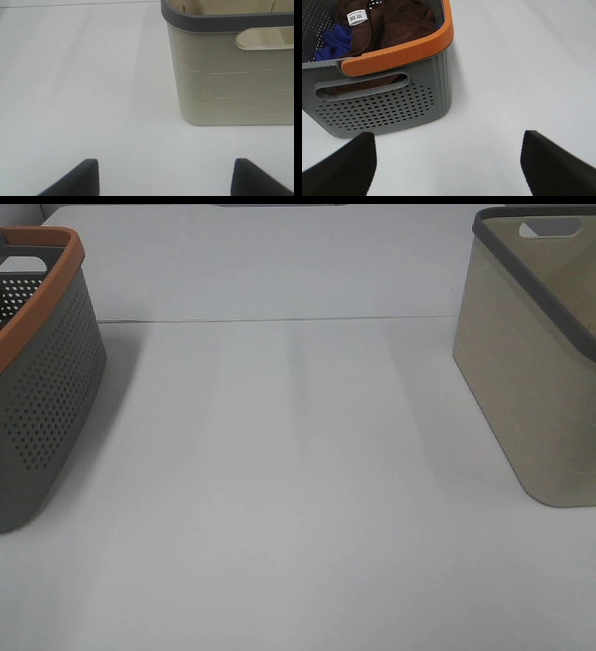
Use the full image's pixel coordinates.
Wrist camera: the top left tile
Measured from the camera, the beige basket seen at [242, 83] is 34.1 cm away.
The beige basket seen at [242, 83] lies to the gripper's right.
